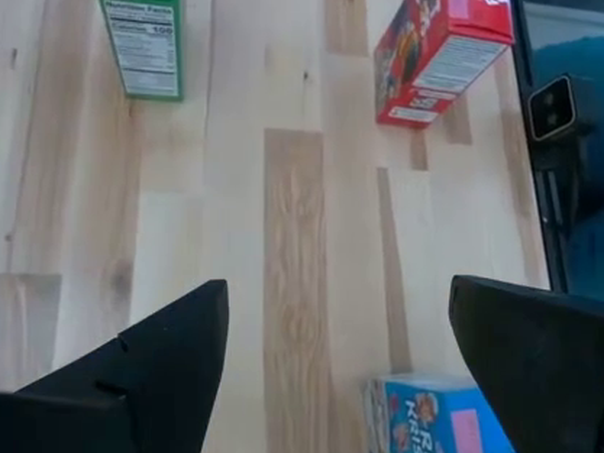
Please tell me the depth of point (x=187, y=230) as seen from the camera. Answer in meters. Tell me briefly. Point (x=187, y=230) appears at a camera distance of 0.325 m.
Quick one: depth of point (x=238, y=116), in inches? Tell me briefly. Point (x=238, y=116) appears at a camera distance of 14.0 in.
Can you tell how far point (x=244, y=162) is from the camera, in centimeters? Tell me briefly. The range from the camera to point (x=244, y=162) is 34.8 cm.
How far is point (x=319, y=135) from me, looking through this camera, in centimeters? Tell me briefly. The distance between the lens and point (x=319, y=135) is 36.8 cm.
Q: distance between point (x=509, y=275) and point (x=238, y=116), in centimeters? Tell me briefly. The distance separating point (x=509, y=275) and point (x=238, y=116) is roughly 24.8 cm.
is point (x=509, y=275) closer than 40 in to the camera Yes.
